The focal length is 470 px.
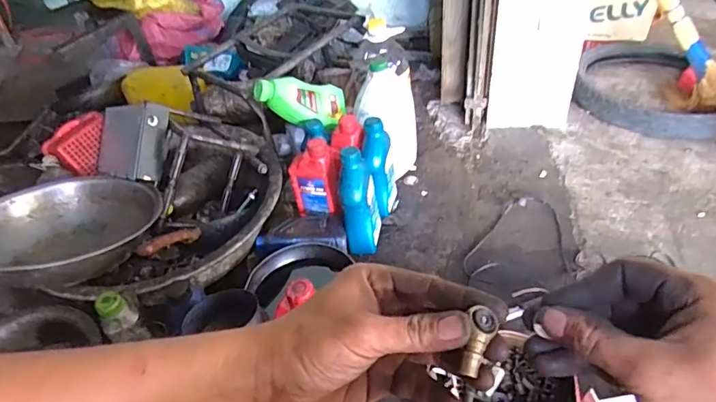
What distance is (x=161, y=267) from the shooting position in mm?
1058

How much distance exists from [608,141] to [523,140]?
22.8 centimetres

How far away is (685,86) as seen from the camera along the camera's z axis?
1403 millimetres

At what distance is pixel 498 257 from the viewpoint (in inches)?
40.01

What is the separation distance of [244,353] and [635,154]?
1.252 m

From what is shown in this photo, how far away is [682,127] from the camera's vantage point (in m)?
1.243

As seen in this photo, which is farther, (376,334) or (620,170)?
(620,170)

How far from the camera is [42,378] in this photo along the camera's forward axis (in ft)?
0.824

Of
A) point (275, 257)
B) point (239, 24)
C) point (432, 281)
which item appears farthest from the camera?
point (239, 24)

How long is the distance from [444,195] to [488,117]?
12.90 inches

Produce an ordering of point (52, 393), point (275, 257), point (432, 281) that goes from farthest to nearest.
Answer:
point (275, 257), point (432, 281), point (52, 393)

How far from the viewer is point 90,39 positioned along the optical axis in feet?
5.015

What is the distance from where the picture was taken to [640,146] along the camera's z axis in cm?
125.4

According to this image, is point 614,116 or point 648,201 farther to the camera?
point 614,116

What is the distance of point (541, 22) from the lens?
1171mm

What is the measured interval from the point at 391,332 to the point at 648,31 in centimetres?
169.4

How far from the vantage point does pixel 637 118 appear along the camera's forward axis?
123.8 centimetres

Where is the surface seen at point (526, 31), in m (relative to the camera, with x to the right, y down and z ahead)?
(0.428, -0.432, 1.202)

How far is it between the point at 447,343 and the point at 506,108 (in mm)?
1177

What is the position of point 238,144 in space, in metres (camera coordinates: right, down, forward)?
(-0.272, -0.129, 1.077)

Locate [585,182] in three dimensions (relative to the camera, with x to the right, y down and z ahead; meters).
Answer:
(0.550, -0.044, 1.147)

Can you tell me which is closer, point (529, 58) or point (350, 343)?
point (350, 343)

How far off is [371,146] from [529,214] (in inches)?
15.41
